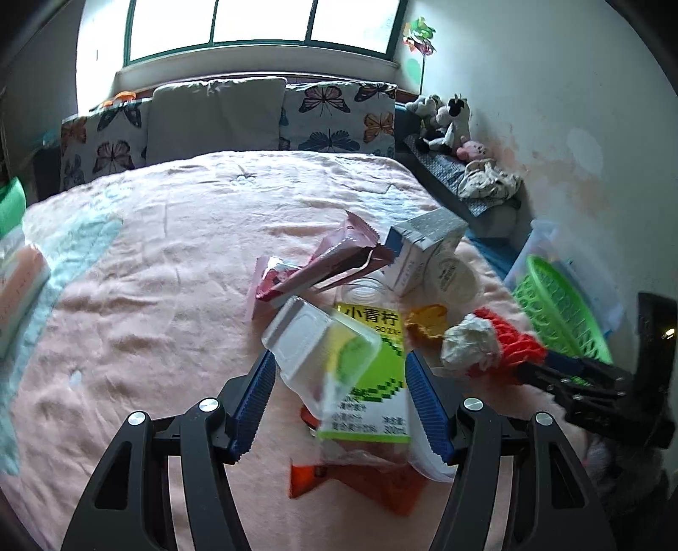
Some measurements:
1. How far into the scene is the juice carton @ (373, 381), counting from the camera? (in millimeters)
About 145 millimeters.
2. How far into the scene is the plastic tub @ (321, 347), counting from the camera? (in millimeters)
About 157 millimeters.
3. How far into the scene is the pink blanket @ (148, 276), counting from the camera? (in millimeters)
About 224 millimeters.
4. How far into the scene is the spot at (249, 427), counting from the camera? (in millimeters)
About 77 millimeters.
